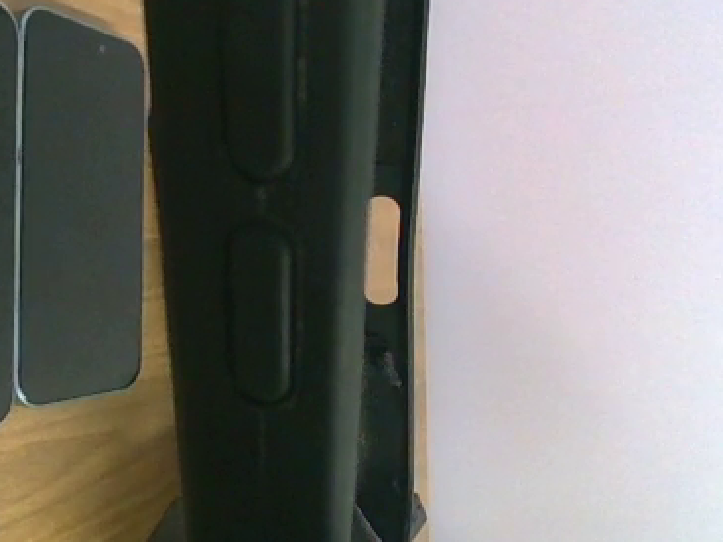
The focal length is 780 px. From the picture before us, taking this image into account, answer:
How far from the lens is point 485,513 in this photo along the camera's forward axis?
77.7cm

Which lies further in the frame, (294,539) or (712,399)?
(712,399)

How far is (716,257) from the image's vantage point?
698 millimetres

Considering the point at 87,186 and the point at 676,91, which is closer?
the point at 87,186

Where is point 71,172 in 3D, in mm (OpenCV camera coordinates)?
(-110, -37, 282)

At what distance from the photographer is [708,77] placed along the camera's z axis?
0.693 meters

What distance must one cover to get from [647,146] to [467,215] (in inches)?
6.56

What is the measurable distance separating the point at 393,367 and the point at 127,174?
0.208 m

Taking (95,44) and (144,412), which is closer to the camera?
(95,44)

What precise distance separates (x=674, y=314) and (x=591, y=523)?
0.678ft

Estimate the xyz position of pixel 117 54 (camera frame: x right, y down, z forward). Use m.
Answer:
(-0.100, -0.089, 0.305)

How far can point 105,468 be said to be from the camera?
311 mm

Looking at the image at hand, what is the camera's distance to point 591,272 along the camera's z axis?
0.732 metres

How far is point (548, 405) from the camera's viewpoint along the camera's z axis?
75.1cm

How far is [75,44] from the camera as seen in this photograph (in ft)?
0.926

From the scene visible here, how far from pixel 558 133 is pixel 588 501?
341mm

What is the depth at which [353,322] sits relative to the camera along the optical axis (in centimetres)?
6.1

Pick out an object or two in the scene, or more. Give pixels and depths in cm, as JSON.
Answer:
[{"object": "case", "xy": [272, 176], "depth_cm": 5.3}]
